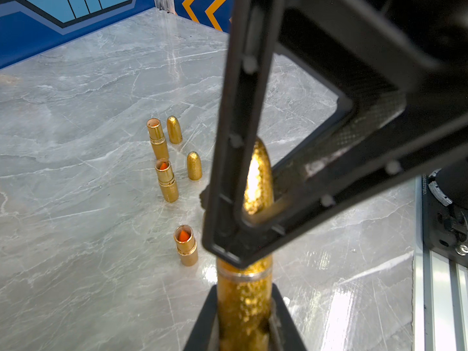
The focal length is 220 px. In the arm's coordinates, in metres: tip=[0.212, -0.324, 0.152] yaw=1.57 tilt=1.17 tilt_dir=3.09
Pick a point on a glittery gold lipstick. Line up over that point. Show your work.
Glittery gold lipstick: at (243, 314)
Spot straight below the gripper: (245, 294)
Offset right in the picture ≈ -0.003 m
Offset up in the picture ≈ -0.011 m
Picture right, in the arm's axes = (cos(yaw), sin(yaw)) = (cos(1.57), sin(1.57)) = (0.001, 1.000)
Picture up, in the arm's axes = (-sin(yaw), cos(yaw)) = (-1.000, 0.001)
Move = offset right × picture right + offset up × picture up = -0.003 × (0.001, 1.000) + (-0.011) × (-1.000, 0.001) = (0.011, -0.003) m
Target = tip + move = (0.212, -0.324) + (0.011, -0.003) = (0.223, -0.327) m
Length of the move = √(0.011² + (-0.003)²) = 0.011 m
Already lined up (within 0.02 m)? 0.011 < 0.02, so yes
